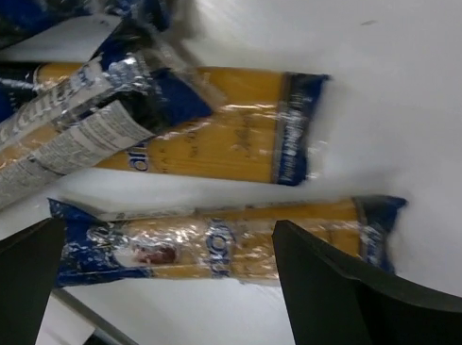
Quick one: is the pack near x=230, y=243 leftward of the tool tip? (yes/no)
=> no
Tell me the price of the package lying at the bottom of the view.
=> I can't tell its price from the photo.
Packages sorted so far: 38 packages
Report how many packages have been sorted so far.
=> So far, 38 packages have been sorted.
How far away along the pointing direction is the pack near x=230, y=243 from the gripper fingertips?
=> 2.4 inches from the fingertips.
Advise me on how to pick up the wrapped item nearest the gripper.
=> Grip it gently around the middle so the wrapper doesn't tear and the contents aren't crushed.
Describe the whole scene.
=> Several long, shiny wrapped packages in yellow-brown and dark blue lie on a pale surface. Some overlap at the upper left, while another lies by itself lower down. Dark gripper fingers reach in from the bottom of the view.
